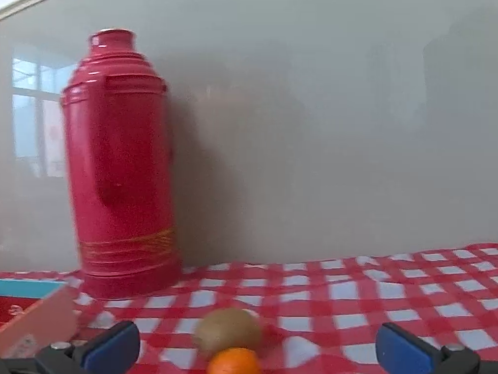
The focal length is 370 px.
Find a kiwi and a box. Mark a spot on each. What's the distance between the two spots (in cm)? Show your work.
Kiwi: at (223, 329), depth ≈ 28.7 cm
Box: at (26, 325), depth ≈ 26.8 cm
Difference across the image ≈ 17.5 cm
Depth difference = 28.7 - 26.8 = 1.9 cm
Distance = sqrt(difference across the image^2 + depth difference^2) = sqrt(17.5^2 + 1.9^2) = 17.6 cm
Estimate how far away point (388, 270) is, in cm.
47.9
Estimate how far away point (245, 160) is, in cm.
55.6
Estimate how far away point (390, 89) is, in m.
0.515
